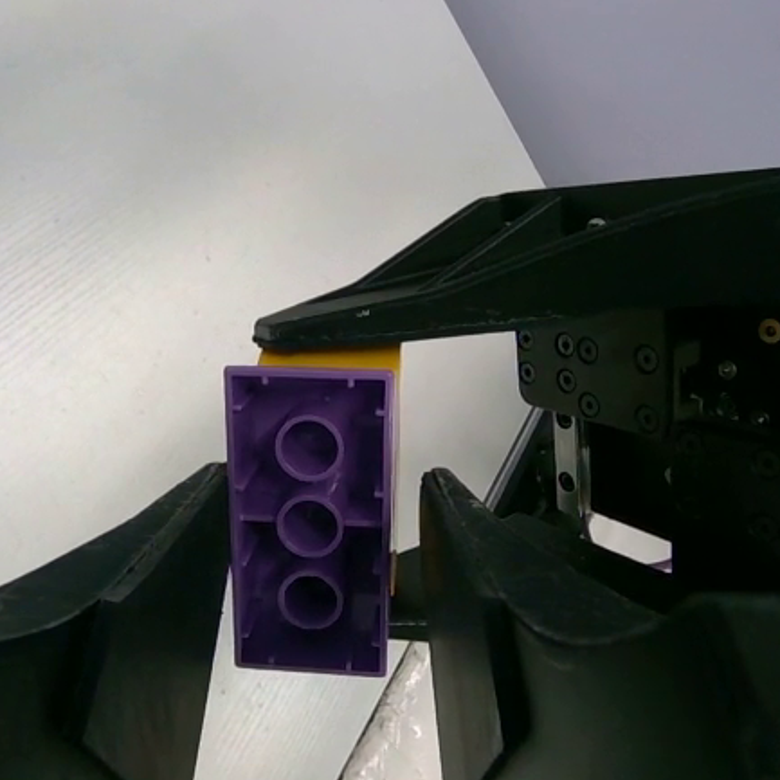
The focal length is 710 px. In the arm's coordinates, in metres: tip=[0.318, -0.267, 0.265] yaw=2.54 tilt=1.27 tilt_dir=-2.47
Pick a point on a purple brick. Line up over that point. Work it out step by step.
Purple brick: pixel (308, 516)
Where the gripper would land: (323, 480)
Error right in the image ≈ -0.004 m
Error up in the image ≈ -0.007 m
Image right, in the arm's axes = (cos(yaw), sin(yaw)) = (cos(2.54), sin(2.54)) = (-0.824, 0.566)
Image up, in the arm's axes = (-sin(yaw), cos(yaw)) = (-0.566, -0.824)
Move = error right × image right + error up × image up = -0.004 × (-0.824, 0.566) + (-0.007) × (-0.566, -0.824) = (0.007, 0.004) m
Goal = tip + move = (0.318, -0.267) + (0.007, 0.004) = (0.325, -0.263) m
Length of the move = √(0.007² + 0.004²) = 0.008 m
Lined up already (within 0.02 m)? 0.008 < 0.02, so yes
